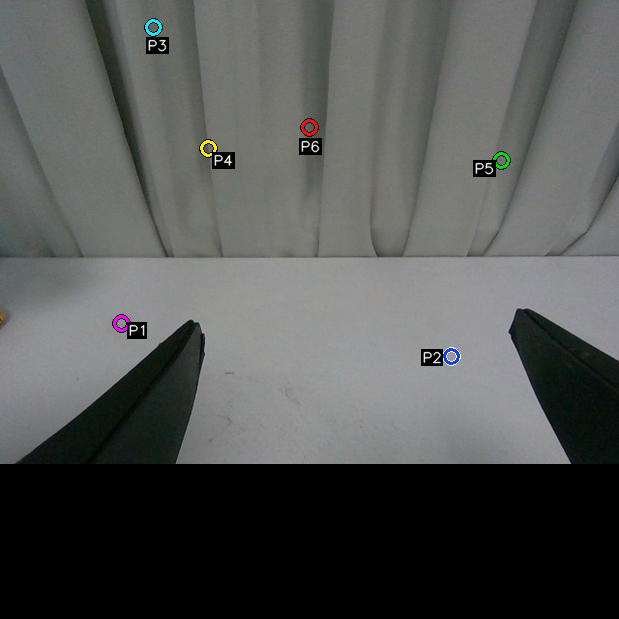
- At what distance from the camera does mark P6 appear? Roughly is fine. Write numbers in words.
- Forty-seven centimetres
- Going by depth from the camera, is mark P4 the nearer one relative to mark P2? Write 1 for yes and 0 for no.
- 0
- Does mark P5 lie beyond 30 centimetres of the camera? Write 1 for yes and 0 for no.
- 1
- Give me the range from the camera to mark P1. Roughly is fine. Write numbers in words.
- Forty-eight centimetres
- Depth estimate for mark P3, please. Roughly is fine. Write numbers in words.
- Forty-one centimetres
